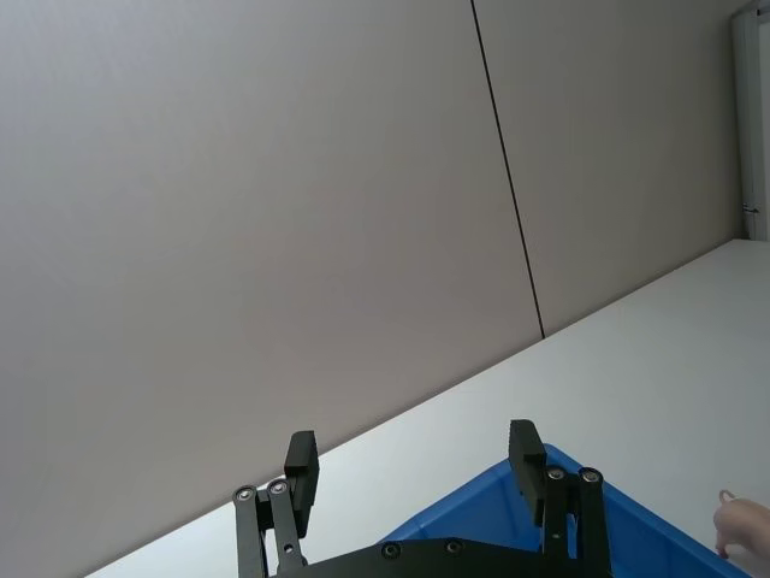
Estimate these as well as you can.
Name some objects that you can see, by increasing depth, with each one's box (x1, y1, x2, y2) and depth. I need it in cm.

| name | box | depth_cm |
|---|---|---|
| pink toy pig | [713, 490, 770, 560] | 30.3 |
| blue plastic bin | [384, 444, 747, 578] | 36.5 |

